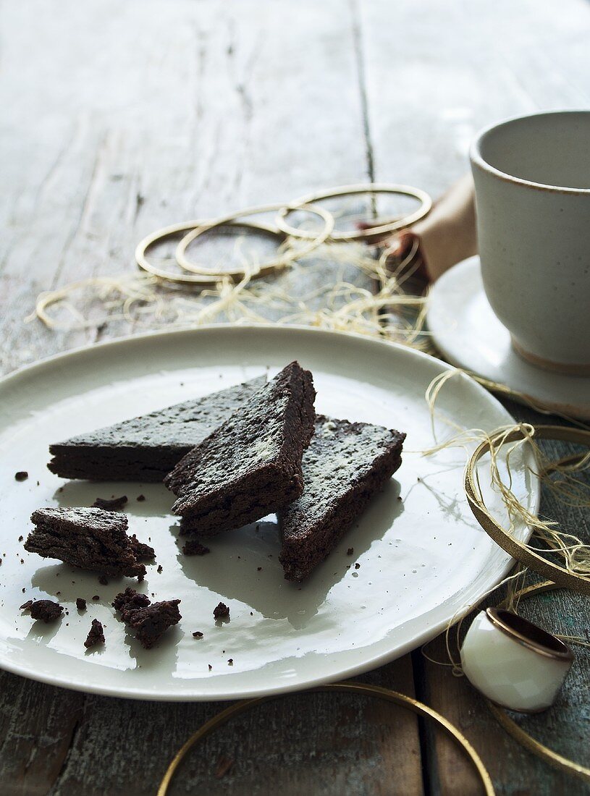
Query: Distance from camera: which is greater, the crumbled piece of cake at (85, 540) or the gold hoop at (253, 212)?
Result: gold hoop
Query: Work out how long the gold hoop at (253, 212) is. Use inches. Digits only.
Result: 2.7
